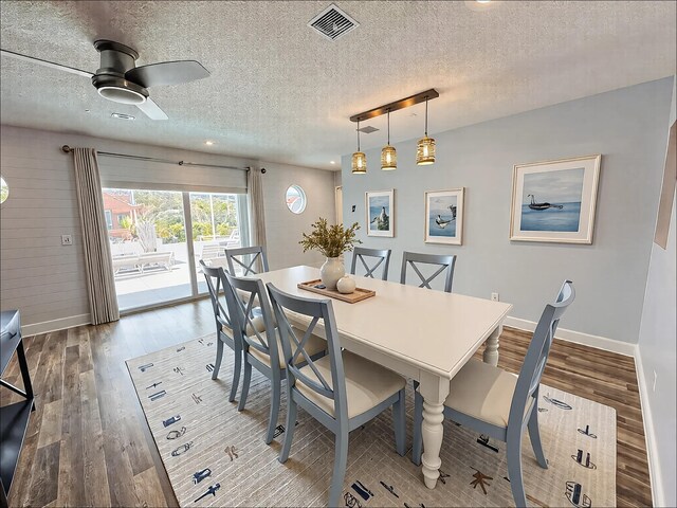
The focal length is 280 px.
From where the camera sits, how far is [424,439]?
1.34m

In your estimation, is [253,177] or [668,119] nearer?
[668,119]

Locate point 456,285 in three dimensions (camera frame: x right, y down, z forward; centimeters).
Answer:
(160, 42, 381)

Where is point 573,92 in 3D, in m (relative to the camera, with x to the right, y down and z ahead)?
(2.15, -1.47, 2.56)

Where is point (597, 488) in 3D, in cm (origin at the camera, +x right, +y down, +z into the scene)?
(132, 119, 143)

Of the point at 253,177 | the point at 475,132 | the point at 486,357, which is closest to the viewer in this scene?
the point at 486,357

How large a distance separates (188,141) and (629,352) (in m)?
5.74

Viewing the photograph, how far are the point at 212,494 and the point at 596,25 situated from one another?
3.34m

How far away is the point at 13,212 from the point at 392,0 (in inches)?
181

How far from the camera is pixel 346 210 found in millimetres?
5277

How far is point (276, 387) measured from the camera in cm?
171

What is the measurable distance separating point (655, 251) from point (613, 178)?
0.74 m

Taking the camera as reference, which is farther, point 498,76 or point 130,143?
point 130,143

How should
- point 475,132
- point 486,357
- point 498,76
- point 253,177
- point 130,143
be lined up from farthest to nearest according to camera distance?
point 253,177 → point 130,143 → point 475,132 → point 498,76 → point 486,357

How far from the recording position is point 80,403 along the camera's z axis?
86.0 inches

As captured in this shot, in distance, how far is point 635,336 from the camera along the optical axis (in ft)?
8.66

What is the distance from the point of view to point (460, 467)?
1.57 metres

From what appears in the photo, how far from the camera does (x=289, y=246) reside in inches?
241

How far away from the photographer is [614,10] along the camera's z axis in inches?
58.6

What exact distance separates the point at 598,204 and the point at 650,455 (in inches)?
82.3

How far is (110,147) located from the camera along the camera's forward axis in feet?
12.8

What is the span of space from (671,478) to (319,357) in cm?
175
